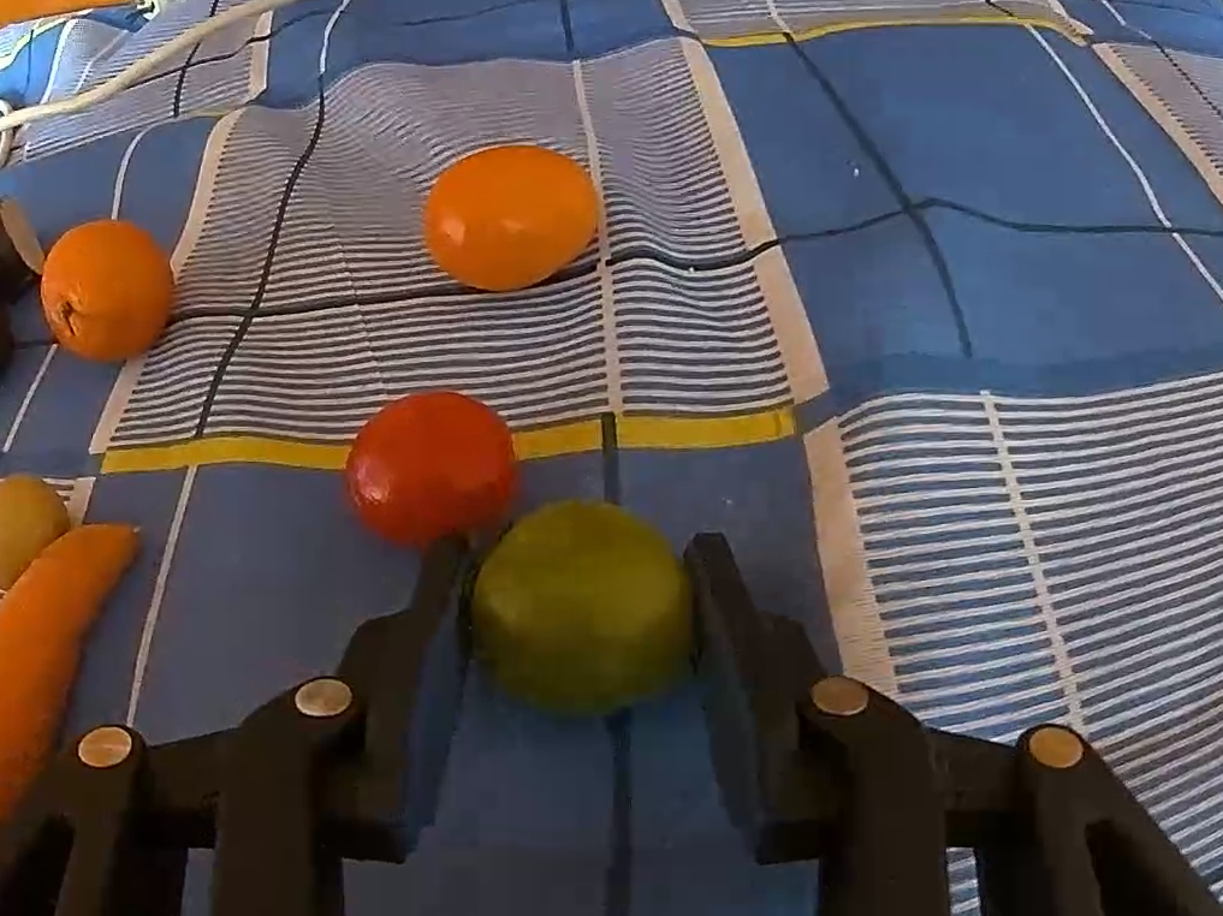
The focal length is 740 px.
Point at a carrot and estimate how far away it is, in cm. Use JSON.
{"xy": [36, 624], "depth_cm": 11.1}
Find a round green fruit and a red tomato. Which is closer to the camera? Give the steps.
Round green fruit: at (583, 602), depth ≈ 9.7 cm
Red tomato: at (429, 467), depth ≈ 12.0 cm
Depths: 9.7 < 12.0
Closer to the camera: round green fruit
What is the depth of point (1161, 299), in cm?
14.5
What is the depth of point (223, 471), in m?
0.148
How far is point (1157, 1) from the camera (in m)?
0.253
